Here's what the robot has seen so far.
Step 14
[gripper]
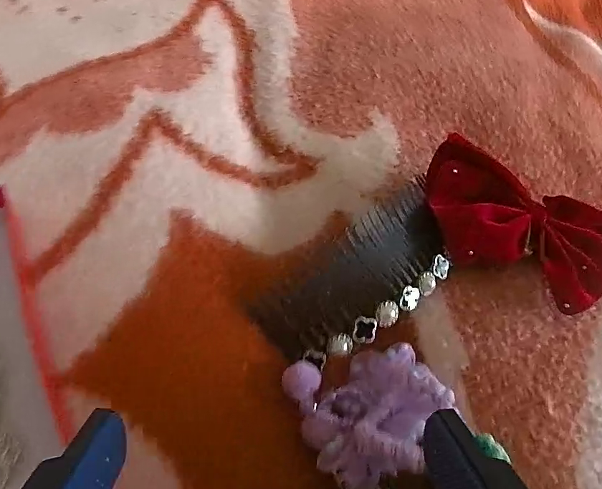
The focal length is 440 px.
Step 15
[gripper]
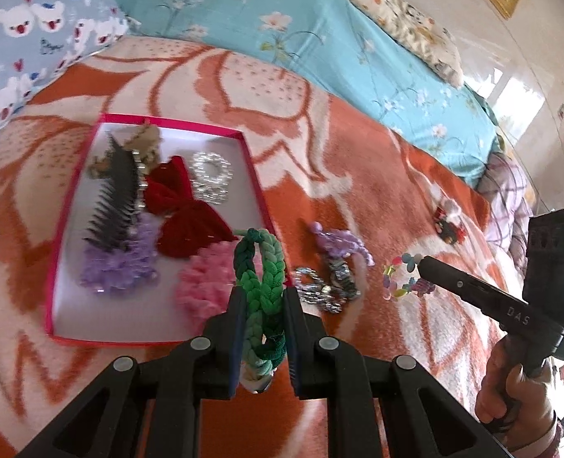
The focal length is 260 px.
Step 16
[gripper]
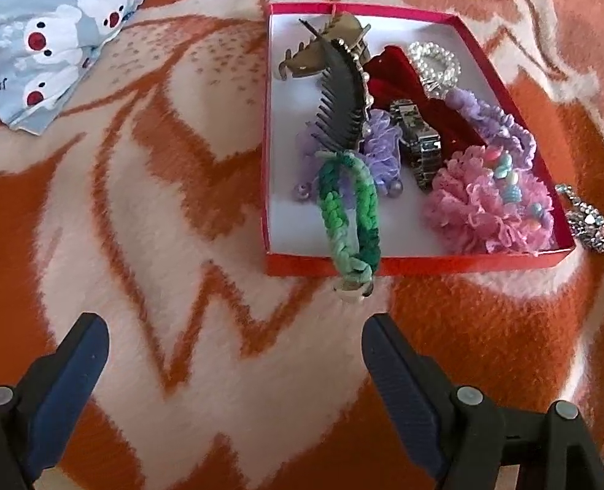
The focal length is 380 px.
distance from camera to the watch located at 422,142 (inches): 9.4
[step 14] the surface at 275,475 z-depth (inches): 6.5
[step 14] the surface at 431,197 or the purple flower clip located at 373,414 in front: purple flower clip located at 373,414
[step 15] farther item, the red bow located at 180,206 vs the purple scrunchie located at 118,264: red bow
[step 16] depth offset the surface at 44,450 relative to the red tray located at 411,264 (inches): -5.9
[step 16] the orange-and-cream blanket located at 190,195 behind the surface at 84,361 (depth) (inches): 6.3
